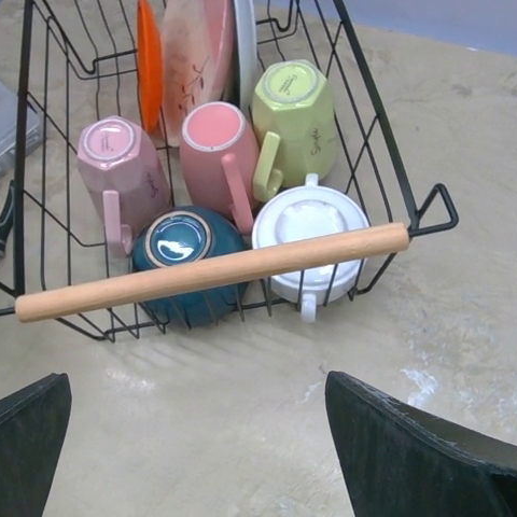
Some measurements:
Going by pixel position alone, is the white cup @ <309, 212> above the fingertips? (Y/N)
Y
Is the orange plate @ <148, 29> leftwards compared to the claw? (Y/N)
Y
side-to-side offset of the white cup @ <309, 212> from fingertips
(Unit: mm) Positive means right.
+104
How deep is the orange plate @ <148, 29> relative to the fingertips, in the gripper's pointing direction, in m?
0.44
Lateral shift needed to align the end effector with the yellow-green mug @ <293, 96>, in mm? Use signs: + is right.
+87
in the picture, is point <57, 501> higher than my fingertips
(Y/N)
N
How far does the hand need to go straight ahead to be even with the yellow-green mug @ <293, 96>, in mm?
318
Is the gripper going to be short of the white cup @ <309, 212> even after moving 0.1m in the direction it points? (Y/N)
Y
